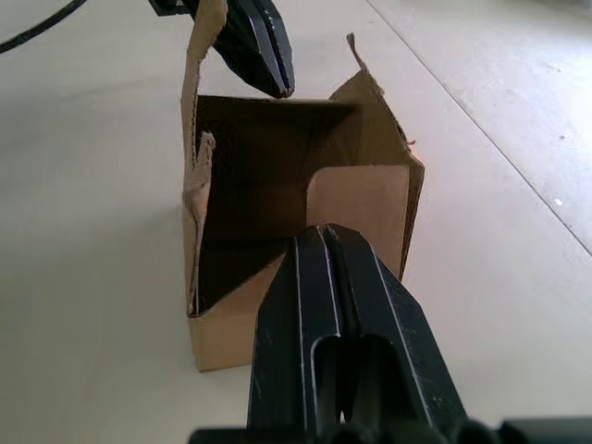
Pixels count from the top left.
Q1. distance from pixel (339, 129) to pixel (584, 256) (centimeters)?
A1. 16.7 centimeters

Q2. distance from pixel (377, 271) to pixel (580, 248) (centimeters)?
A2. 20.7 centimeters

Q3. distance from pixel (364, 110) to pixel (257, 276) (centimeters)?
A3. 7.9 centimeters

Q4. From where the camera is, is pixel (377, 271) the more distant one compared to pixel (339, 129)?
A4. no

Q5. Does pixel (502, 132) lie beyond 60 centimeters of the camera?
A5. no

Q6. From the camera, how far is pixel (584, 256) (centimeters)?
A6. 20.8 centimeters

